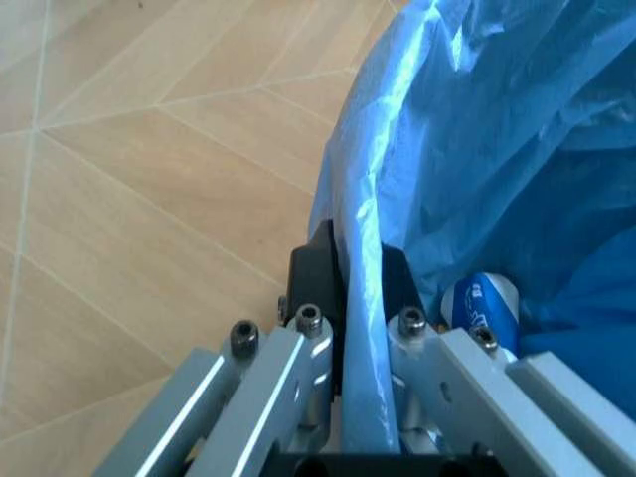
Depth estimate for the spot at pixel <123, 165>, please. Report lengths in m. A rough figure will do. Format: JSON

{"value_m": 0.55}

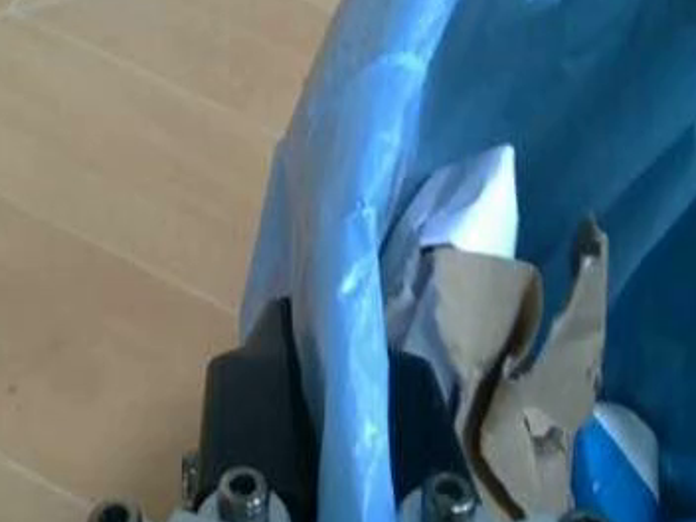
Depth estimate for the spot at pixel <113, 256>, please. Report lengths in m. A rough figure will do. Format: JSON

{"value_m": 0.47}

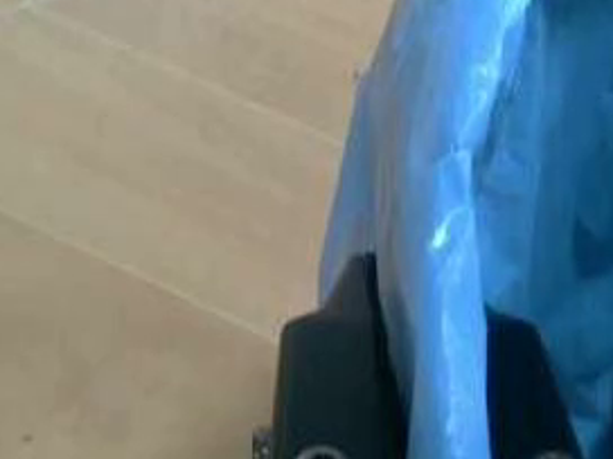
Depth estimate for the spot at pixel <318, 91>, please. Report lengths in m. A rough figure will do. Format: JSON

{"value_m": 0.60}

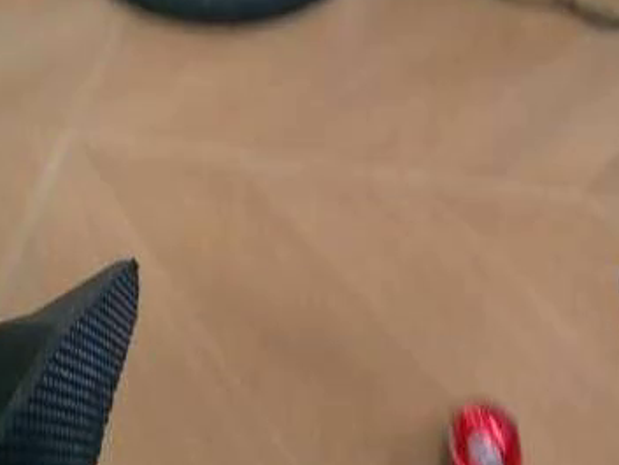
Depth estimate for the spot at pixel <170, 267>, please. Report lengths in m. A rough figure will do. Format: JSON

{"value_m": 0.57}

